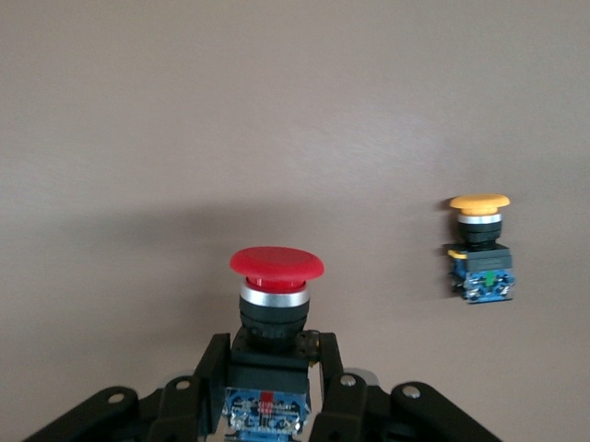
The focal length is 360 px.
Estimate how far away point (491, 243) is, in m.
0.25
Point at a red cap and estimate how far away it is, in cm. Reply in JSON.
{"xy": [276, 262], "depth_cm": 14.0}
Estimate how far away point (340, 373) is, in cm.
12.3
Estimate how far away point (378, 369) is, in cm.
28.7
